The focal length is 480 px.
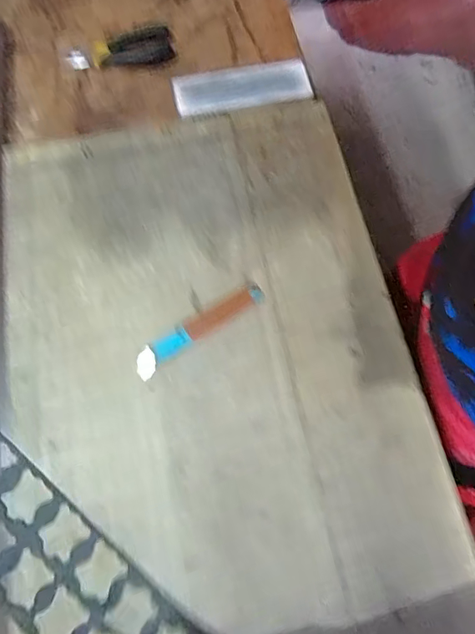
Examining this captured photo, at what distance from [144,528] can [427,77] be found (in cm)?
198.3

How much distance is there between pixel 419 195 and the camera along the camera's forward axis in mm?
1626

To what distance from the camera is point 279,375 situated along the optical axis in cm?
50.3

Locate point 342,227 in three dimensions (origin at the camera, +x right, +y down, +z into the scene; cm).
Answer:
(12.6, -10.7, 56.3)

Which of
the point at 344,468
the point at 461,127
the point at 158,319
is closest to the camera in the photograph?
the point at 344,468

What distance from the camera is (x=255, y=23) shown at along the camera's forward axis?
0.722 meters

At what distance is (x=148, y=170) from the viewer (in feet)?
1.960

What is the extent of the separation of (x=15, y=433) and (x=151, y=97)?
489 mm

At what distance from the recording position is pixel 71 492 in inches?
18.17

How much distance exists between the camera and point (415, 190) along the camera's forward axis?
5.379ft

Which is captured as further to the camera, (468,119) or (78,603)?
(468,119)

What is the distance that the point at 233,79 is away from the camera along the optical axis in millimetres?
635

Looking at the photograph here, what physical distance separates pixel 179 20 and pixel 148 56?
8.9 cm

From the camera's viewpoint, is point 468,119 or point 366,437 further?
point 468,119

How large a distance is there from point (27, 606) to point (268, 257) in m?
0.401

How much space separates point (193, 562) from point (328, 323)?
0.265m

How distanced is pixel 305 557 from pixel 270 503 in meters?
0.054

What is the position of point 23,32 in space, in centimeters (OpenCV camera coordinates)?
(-32.3, -43.1, 71.3)

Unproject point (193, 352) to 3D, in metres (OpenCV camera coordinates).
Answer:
(-0.046, 0.037, 0.509)

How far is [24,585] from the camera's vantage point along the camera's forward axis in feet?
1.429

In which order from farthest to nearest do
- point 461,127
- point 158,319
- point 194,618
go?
point 461,127 > point 158,319 > point 194,618

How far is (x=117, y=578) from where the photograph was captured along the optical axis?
436mm

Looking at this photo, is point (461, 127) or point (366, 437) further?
point (461, 127)
